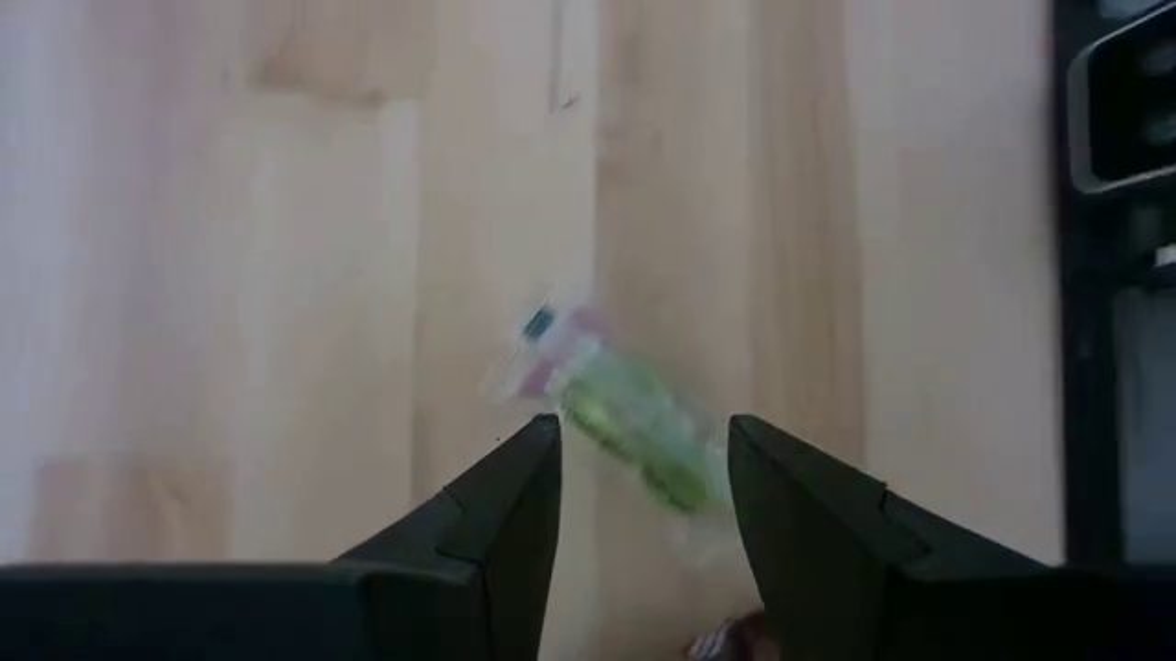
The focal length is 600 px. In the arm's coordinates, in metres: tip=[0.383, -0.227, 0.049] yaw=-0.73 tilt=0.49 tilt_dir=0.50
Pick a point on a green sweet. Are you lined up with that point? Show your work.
Green sweet: pixel (634, 426)
Where the gripper would land: (601, 429)
Offset right in the picture ≈ 0.009 m
Offset up in the picture ≈ 0.001 m
Picture right, in the arm's axes = (cos(yaw), sin(yaw)) = (cos(-0.73), sin(-0.73)) = (0.745, -0.667)
Picture up, in the arm's axes = (-sin(yaw), cos(yaw)) = (0.667, 0.745)
Move = offset right × picture right + offset up × picture up = 0.009 × (0.745, -0.667) + 0.001 × (0.667, 0.745) = (0.007, -0.005) m
Target = tip + move = (0.383, -0.227) + (0.007, -0.005) = (0.390, -0.232) m
Distance to move = √(0.007² + (-0.005)²) = 0.009 m
Lined up (within 0.02 m)? 0.009 < 0.02, so yes
